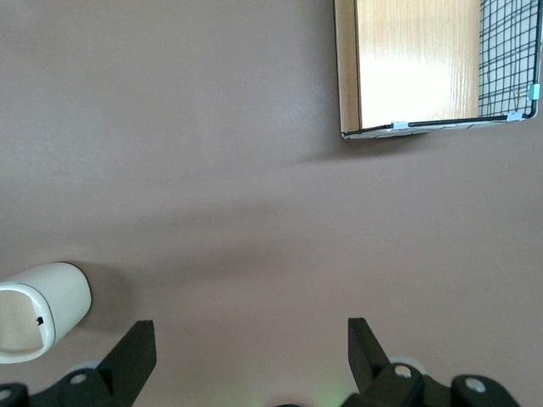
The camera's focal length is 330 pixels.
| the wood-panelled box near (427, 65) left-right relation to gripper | right |
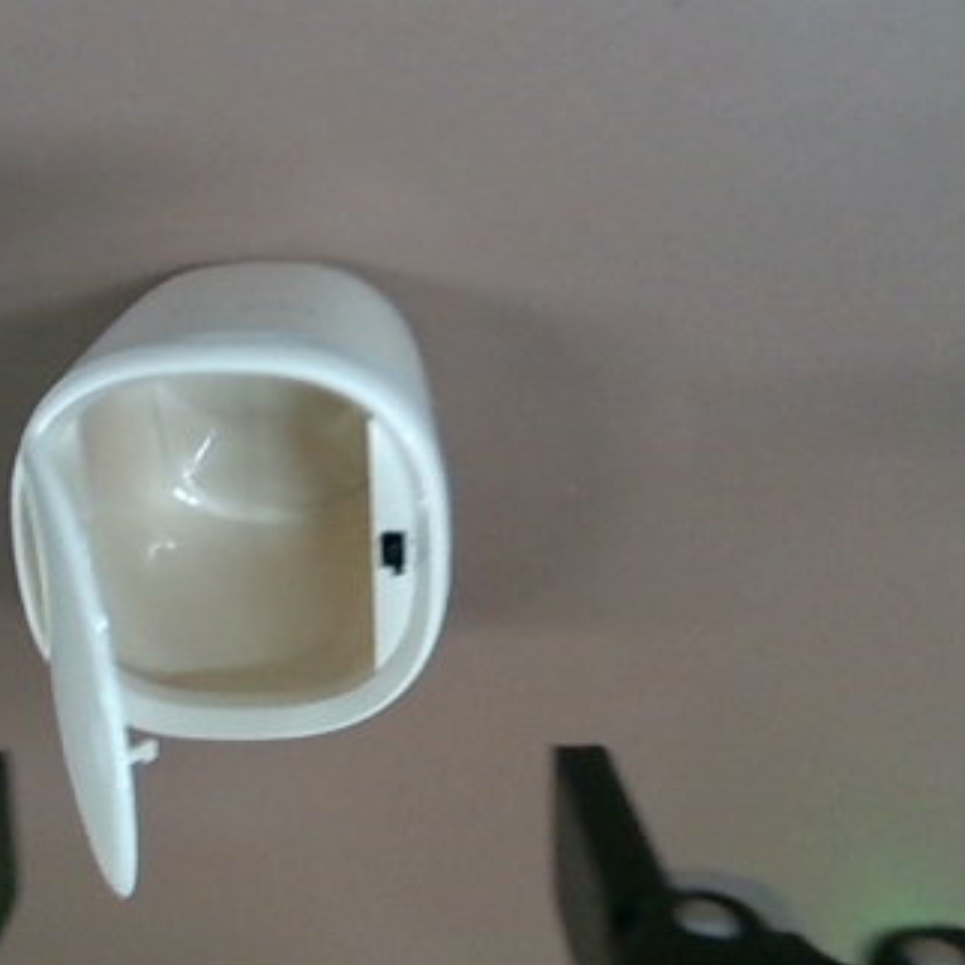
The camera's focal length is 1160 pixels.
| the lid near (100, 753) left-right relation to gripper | left |
